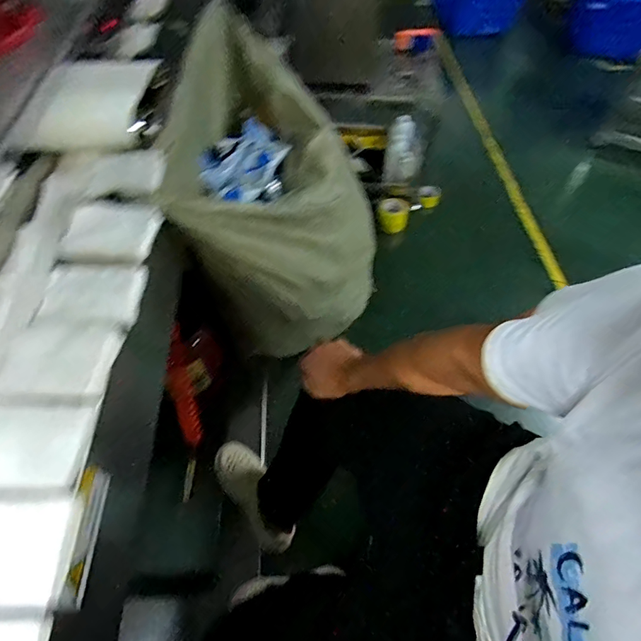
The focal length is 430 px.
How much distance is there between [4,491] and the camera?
355mm

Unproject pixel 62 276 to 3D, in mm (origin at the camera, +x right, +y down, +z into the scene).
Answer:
(-288, -49, 479)

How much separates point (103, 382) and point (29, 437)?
0.241ft

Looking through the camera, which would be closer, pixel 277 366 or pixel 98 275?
pixel 98 275

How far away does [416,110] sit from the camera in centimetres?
177.8

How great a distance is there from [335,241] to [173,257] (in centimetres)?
46.5

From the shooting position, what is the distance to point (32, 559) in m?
0.325

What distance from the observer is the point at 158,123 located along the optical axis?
0.680 metres

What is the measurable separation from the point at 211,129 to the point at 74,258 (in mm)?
609

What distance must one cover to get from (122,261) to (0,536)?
0.302m

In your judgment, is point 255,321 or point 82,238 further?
point 255,321

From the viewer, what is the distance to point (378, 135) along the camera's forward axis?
1.988 m

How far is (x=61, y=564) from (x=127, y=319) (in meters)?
0.230

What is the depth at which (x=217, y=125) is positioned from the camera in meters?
1.008

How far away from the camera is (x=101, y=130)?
659 mm

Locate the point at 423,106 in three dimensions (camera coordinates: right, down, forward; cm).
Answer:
(42.0, -86.9, 174.6)

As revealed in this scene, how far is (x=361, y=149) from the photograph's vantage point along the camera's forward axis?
205.2 centimetres

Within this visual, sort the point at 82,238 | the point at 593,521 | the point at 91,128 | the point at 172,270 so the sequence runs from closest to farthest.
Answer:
the point at 593,521 → the point at 82,238 → the point at 91,128 → the point at 172,270

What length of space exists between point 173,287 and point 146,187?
59.1 cm

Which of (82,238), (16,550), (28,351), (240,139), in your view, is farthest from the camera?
(240,139)

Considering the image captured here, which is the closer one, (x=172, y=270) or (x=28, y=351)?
(x=28, y=351)

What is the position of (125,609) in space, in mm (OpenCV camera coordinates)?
(-414, 613, 909)

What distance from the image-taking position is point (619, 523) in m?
0.230
